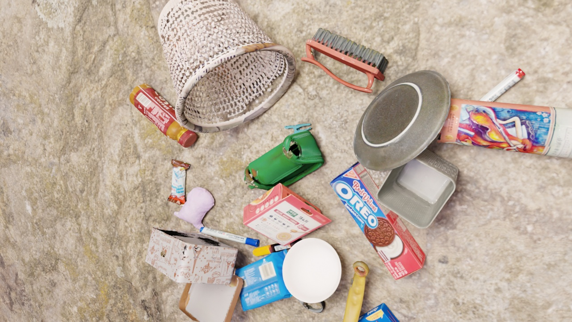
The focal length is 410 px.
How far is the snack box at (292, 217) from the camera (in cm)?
78.2
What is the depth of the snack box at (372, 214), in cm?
72.4
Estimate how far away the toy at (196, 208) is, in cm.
93.1
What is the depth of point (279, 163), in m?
0.720
